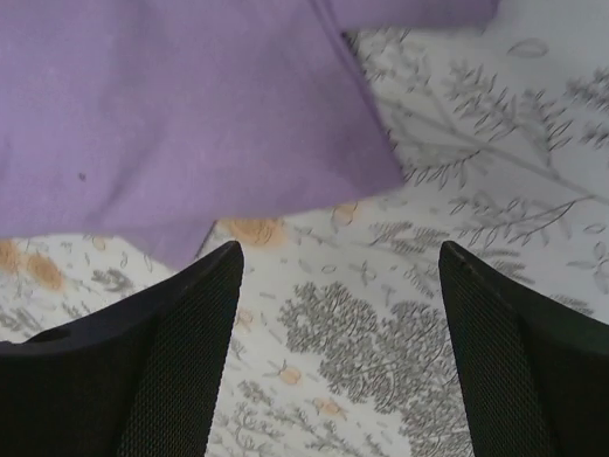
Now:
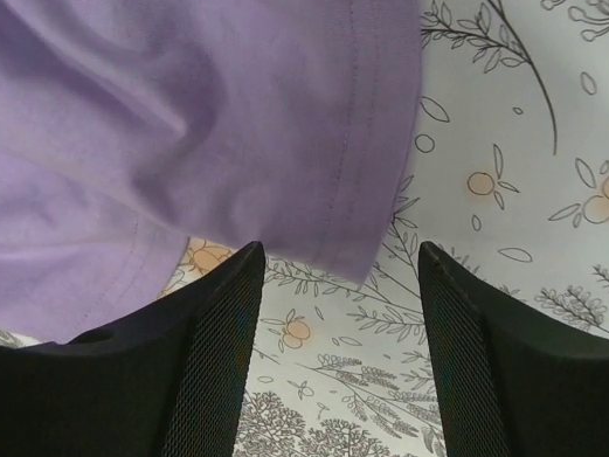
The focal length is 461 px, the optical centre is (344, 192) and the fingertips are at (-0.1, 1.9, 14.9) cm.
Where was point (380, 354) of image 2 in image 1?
[427, 210]
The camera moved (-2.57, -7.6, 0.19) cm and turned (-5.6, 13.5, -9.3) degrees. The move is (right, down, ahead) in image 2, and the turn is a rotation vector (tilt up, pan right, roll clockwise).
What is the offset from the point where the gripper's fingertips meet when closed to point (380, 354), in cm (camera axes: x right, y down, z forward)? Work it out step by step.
Same point in image 1: (427, 210)
Lens distortion: small
Corrected for the turn = (427, 210) rotated by (5.6, -13.5, 9.3) degrees = (318, 169)
Disparity in y = 169 − 354 = -185 px
Pixels from centre = 169 − 192 = -23 px
Depth = (focal length × move down − pixels from centre × move ahead) / disparity = (461 × (-7.6) − (-23) × 0.19) / (-185) = (-3503.6 − (-4.37)) / (-185) = -3499.23 / (-185) = 18.9 cm
Right of the camera = (x − centre x) × depth / focal length = (380 − 344) × 18.9 / 461 = 1.5 cm
Down from the camera = (y − centre y) × depth / focal length = (354 − 192) × 18.9 / 461 = 6.6 cm
Offset = (right, down, depth) − fingertips = (1.5, 6.6, 18.9) − (-0.1, 1.9, 14.9) = (1.6, 4.7, 4.0) cm
Between the fingers? no
